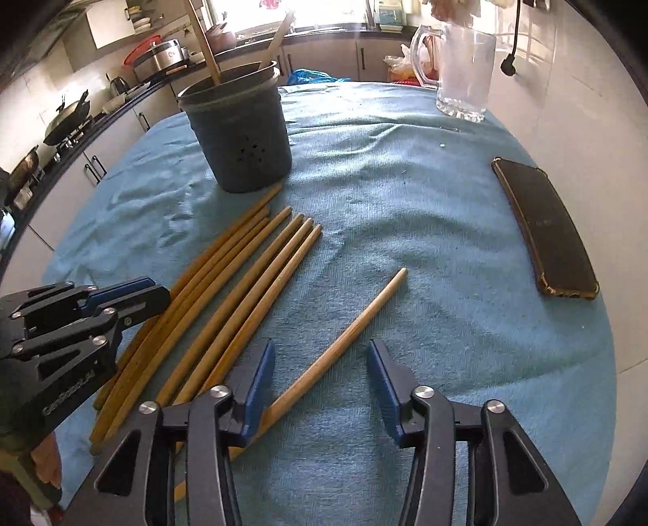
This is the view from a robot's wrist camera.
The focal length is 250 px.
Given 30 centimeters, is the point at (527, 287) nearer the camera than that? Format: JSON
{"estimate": true}

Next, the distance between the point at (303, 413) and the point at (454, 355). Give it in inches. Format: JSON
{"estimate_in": 3}

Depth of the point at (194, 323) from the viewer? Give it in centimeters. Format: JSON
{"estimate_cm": 14}

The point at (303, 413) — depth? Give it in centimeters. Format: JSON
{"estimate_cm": 11}

